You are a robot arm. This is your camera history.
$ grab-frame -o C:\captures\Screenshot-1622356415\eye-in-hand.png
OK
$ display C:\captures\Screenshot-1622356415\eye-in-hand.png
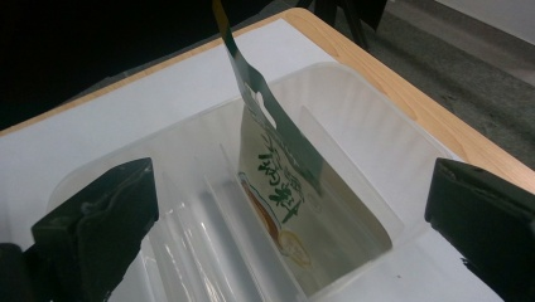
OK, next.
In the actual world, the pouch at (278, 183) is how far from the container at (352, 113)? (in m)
around 0.103 metres
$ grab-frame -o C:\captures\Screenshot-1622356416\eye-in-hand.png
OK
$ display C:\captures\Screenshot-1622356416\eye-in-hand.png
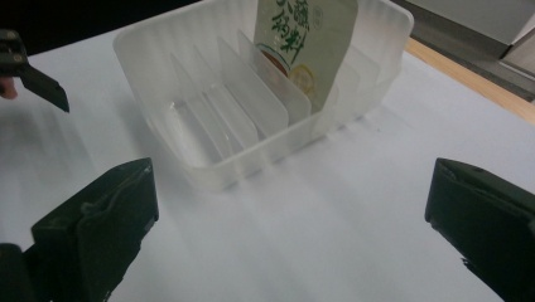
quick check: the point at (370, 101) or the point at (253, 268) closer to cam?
the point at (253, 268)
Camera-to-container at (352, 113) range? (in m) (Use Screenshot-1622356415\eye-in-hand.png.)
around 0.234 metres
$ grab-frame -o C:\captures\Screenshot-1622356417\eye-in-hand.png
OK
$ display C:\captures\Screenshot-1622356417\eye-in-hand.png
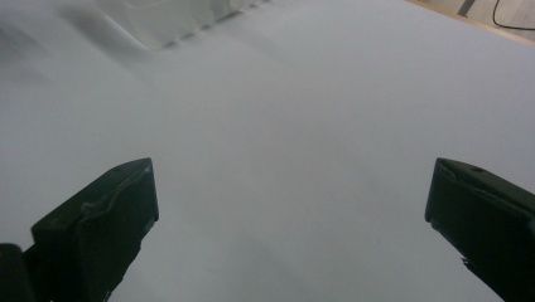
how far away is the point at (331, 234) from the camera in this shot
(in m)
around 0.185 metres
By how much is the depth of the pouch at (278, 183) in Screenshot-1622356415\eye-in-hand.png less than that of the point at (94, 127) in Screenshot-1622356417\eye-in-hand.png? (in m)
0.061 metres
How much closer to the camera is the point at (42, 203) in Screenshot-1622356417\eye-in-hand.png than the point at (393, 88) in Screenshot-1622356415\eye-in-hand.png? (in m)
0.158 metres
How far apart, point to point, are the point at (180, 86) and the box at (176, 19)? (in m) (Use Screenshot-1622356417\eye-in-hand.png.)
around 0.075 metres
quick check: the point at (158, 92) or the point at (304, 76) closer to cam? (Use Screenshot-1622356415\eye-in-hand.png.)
the point at (304, 76)
